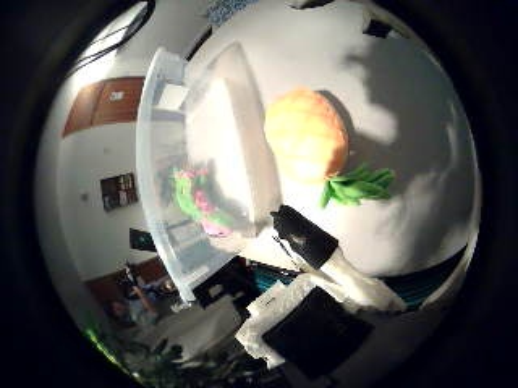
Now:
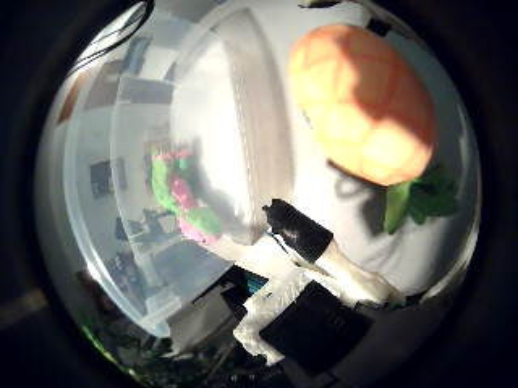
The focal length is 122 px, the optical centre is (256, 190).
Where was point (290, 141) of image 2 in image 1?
[278, 156]
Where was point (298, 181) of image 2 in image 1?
[287, 185]
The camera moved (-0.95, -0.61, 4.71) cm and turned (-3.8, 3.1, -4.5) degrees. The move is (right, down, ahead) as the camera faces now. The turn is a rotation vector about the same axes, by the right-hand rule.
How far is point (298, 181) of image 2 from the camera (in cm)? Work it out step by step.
Match in image 1: (287, 185)
Lens distortion: small
Without the rotation = (287, 185) rotated by (3.8, -3.1, 4.5) degrees = (281, 179)
Disparity in x = 281 - 298 = -17 px
Pixels from centre = 281 - 256 = 25 px
Depth = (focal length * move right - pixels from centre * move ahead) / disparity = (122 * (-0.95) - 25 * 4.71) / (-17) = (-115.9 - 117.75) / (-17) = -233.65 / (-17) = 13.7 cm
